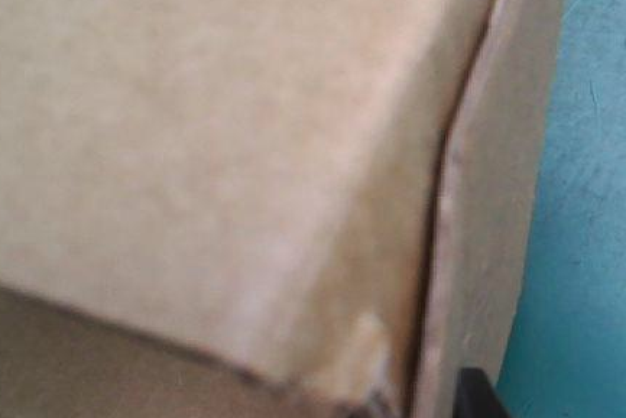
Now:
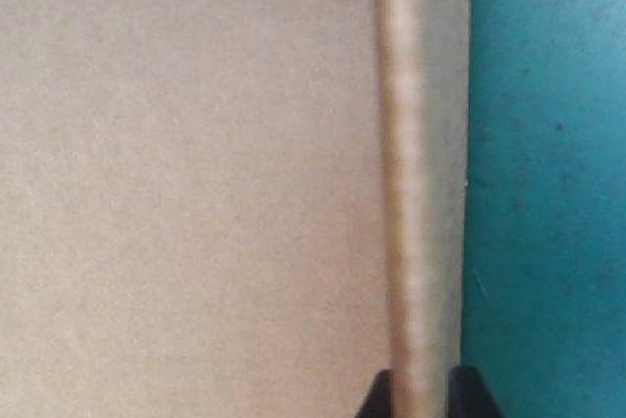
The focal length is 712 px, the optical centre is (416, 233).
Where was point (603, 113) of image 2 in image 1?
out of view
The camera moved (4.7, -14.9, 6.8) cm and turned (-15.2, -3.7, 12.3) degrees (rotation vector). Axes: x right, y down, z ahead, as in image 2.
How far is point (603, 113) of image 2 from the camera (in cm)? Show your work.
Match in image 1: out of view, so can't triangulate
Depth ~ 15.8 cm
